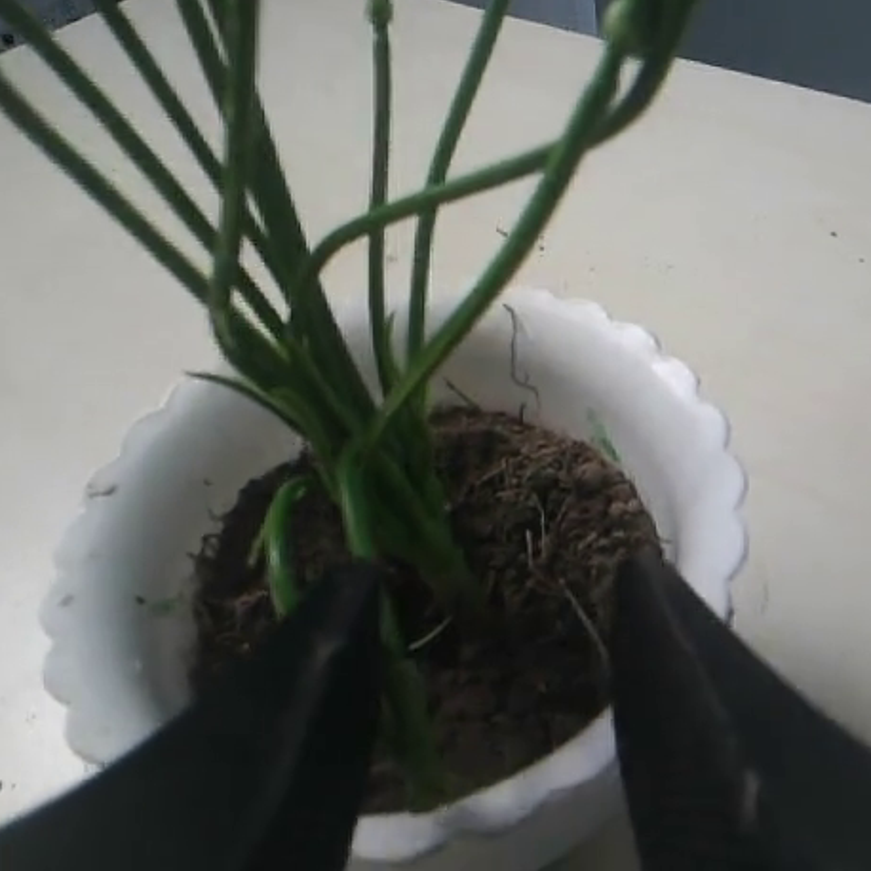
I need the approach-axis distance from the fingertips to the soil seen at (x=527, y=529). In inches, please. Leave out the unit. 2.8
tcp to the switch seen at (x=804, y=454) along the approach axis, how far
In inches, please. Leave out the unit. Not in this picture.
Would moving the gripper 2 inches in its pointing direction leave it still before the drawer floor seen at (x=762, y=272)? Not in view.
